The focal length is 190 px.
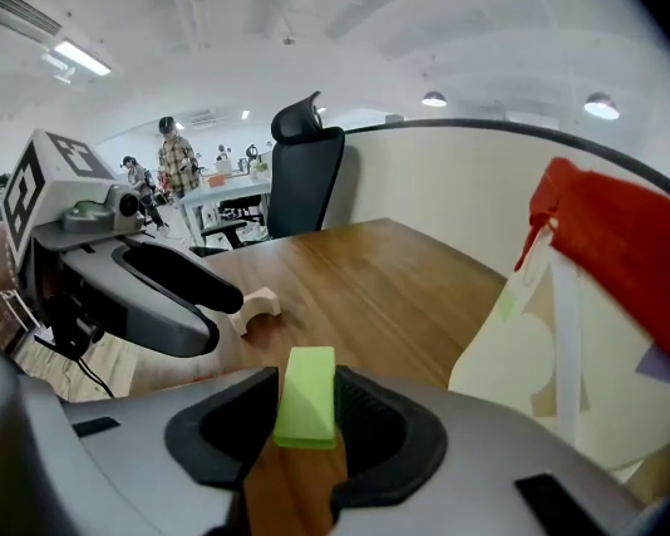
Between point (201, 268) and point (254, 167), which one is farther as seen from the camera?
point (254, 167)

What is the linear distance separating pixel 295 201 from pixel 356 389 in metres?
0.764

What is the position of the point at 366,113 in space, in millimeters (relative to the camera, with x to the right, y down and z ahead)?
(876, -3738, 3938)

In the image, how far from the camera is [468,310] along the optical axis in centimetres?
24.5

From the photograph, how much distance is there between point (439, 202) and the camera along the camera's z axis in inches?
16.38

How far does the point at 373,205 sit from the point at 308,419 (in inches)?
24.76

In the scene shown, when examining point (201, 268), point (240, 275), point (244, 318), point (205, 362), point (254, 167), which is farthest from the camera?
point (254, 167)

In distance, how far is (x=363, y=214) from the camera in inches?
26.92

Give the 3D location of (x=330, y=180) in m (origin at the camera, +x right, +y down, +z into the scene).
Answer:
(-0.010, -0.286, 0.591)

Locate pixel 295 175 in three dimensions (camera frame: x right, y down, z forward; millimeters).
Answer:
(-157, -390, 737)

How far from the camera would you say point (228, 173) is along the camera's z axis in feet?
8.909

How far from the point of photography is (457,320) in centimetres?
23.0

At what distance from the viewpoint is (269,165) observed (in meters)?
1.459

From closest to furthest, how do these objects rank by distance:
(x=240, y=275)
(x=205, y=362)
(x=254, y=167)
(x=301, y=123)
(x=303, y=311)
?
(x=205, y=362) → (x=303, y=311) → (x=240, y=275) → (x=301, y=123) → (x=254, y=167)

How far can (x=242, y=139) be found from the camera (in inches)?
145.50

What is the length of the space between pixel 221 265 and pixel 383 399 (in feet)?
1.220

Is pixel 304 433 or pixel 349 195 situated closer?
pixel 304 433

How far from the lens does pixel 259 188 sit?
1290 millimetres

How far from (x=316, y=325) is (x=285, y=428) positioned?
0.481 feet

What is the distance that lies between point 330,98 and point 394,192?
4624 mm

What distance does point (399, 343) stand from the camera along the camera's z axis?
0.666ft

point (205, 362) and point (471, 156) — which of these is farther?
point (471, 156)

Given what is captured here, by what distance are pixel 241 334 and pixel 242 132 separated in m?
5.130
